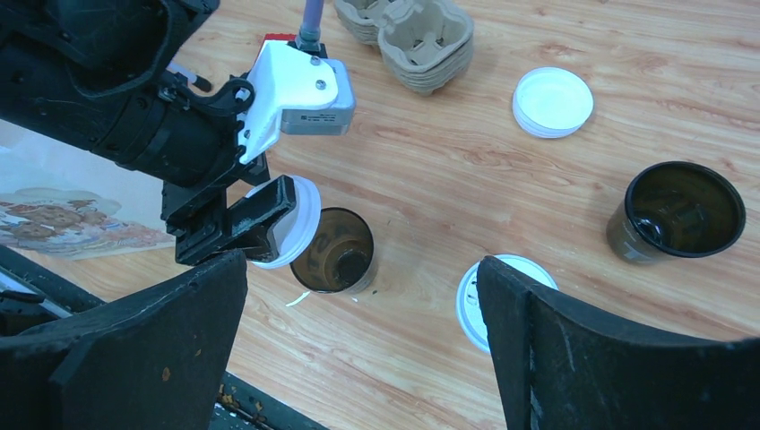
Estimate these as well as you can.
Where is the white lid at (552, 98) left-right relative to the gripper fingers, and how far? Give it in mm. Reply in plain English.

Centering the tool tip on the white lid at (552, 98) calls for a sideways translation of 223 millimetres right.

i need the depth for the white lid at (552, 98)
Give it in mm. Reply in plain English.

The range from the camera to the white lid at (552, 98) is 474 millimetres.

